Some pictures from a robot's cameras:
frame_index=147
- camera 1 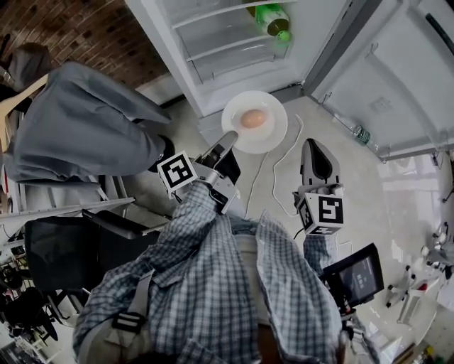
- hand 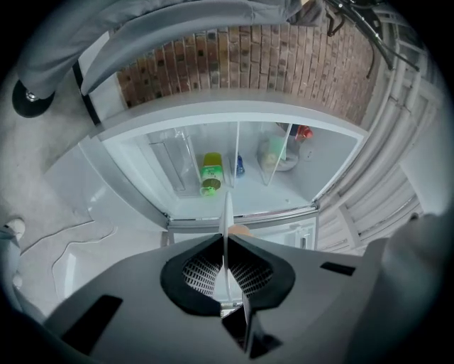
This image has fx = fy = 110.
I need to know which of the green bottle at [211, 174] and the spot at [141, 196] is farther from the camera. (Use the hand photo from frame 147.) The green bottle at [211, 174].
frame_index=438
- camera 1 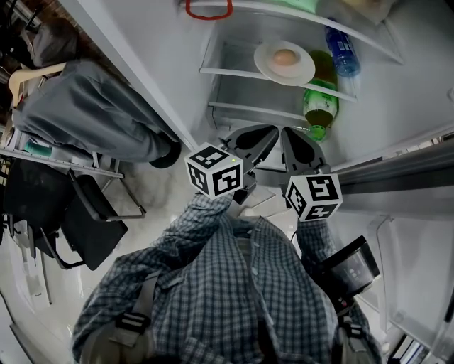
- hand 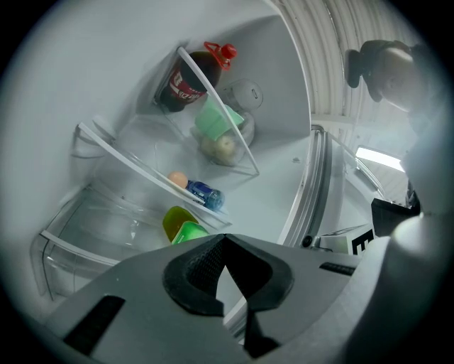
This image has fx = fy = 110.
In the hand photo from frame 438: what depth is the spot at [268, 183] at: 34.3cm.
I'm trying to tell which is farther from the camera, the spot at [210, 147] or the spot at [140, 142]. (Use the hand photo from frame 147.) The spot at [210, 147].
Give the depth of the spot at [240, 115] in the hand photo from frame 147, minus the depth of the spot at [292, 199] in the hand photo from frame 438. -10.2cm.
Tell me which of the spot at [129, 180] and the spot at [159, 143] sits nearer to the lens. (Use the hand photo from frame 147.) The spot at [129, 180].
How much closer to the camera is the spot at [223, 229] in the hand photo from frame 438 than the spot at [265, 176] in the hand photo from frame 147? 29.7cm.
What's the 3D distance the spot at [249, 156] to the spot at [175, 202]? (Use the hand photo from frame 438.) 37.4cm.
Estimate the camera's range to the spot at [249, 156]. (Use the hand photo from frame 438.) 31.8cm.
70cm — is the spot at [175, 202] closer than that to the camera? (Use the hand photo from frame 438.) Yep.
